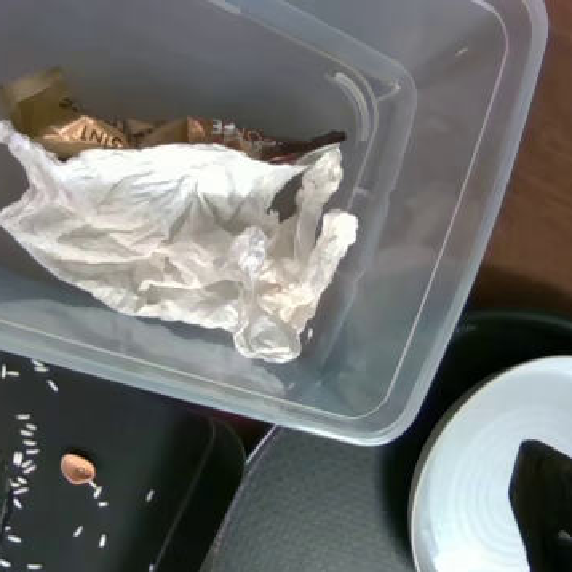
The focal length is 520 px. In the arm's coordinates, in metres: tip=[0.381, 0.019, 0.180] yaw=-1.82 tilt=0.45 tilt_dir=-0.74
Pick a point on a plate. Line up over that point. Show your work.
Plate: at (563, 400)
Where the gripper would land: (188, 334)
Offset right in the image ≈ 0.242 m
Offset up in the image ≈ -0.052 m
Image right, in the arm's axes = (cos(yaw), sin(yaw)) = (cos(-1.82), sin(-1.82)) = (-0.247, -0.969)
Image up, in the arm's axes = (-sin(yaw), cos(yaw)) = (0.969, -0.247)
Move = offset right · image right + offset up · image up = 0.242 · (-0.247, -0.969) + (-0.052) · (0.969, -0.247) = (-0.110, -0.222) m
Target = tip + move = (0.381, 0.019) + (-0.110, -0.222) = (0.271, -0.203) m
Length of the move = √((-0.110)² + (-0.222)²) = 0.248 m
Already lined up (within 0.02 m)? 0.248 ≥ 0.02, so no
